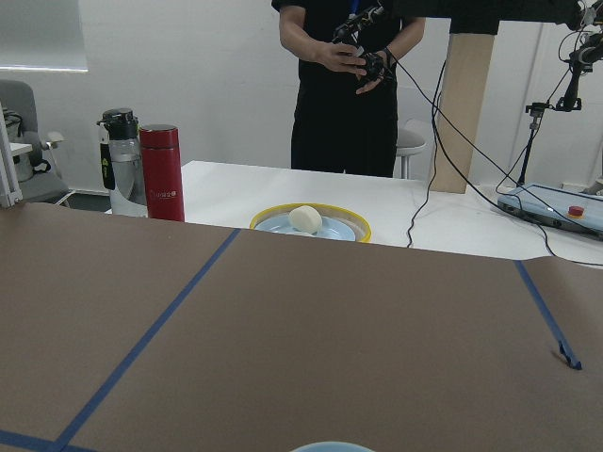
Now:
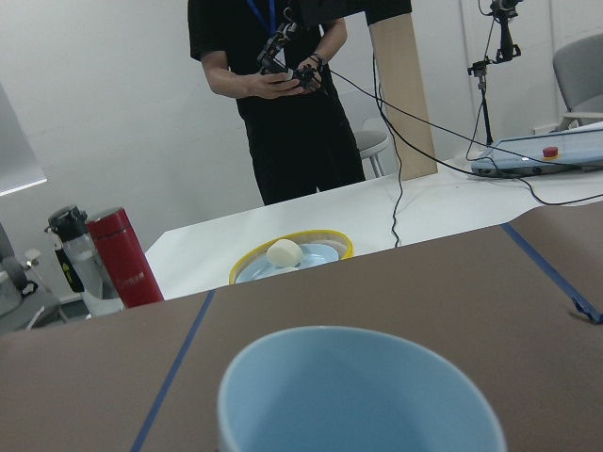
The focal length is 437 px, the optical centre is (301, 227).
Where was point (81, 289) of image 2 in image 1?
[112, 187]
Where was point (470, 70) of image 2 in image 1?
[528, 108]
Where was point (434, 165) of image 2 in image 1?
[464, 186]
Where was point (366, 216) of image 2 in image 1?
[386, 210]
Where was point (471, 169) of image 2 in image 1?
[497, 202]
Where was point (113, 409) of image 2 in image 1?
[132, 300]
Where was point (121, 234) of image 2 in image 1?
[168, 150]
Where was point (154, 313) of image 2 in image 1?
[179, 230]
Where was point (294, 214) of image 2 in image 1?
[319, 185]
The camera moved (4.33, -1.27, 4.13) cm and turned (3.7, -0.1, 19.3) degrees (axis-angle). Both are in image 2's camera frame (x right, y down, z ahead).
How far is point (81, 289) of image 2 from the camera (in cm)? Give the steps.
Match in image 1: (112, 187)
Lens distortion: small
Corrected for the turn = (112, 187) rotated by (-3.7, 0.1, -19.3) degrees = (115, 279)
Parallax in x = 115 - 81 = 34 px
Pixels from centre = 115 - 301 = -186 px
Depth = (focal length * move right - pixels from centre * move ahead) / parallax = (437 * 4.33 - (-186) * 4.13) / 34 = (1892.21 - (-768.18)) / 34 = 2660.39 / 34 = 78.2 cm
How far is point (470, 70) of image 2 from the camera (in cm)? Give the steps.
Match in image 1: (528, 108)
Lens distortion: small
Corrected for the turn = (528, 108) rotated by (-3.7, 0.1, -19.3) degrees = (478, 71)
Parallax in x = 478 - 470 = 8 px, too small to triangulate
Estimated depth ~ 126.4 cm
